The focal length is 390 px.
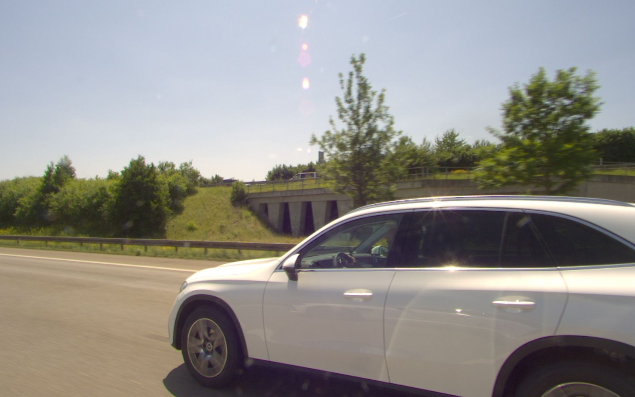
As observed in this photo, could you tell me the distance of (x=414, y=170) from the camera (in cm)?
3630

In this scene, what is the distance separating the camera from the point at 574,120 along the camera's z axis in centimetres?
1743

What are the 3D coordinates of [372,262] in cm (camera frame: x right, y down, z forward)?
(52, 57, 370)

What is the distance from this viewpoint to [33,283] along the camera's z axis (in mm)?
9857

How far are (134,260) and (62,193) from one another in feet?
103

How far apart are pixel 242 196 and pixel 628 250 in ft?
153

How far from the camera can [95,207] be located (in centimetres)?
3855

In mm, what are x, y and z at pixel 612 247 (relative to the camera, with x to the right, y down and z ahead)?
(1690, 269, 2291)

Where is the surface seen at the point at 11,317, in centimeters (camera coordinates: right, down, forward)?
(-498, 186, 620)

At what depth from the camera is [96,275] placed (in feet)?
38.3

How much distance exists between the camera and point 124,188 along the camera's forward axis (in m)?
34.1

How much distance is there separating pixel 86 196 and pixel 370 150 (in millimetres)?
30425

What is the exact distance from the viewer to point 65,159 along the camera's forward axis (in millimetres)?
58801

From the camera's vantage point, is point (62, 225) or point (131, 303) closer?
point (131, 303)

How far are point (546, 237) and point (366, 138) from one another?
65.4 feet

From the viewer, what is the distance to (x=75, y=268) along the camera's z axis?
44.1ft

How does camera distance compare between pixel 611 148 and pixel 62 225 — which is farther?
pixel 611 148

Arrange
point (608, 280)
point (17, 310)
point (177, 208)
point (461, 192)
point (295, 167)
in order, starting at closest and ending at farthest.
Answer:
point (608, 280) → point (17, 310) → point (461, 192) → point (177, 208) → point (295, 167)

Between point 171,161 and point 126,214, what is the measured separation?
666 inches

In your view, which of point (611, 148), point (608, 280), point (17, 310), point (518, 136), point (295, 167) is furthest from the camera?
point (295, 167)

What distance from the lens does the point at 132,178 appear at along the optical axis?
34681mm

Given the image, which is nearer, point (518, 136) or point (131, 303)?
point (131, 303)

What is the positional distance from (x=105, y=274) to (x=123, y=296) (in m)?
4.39
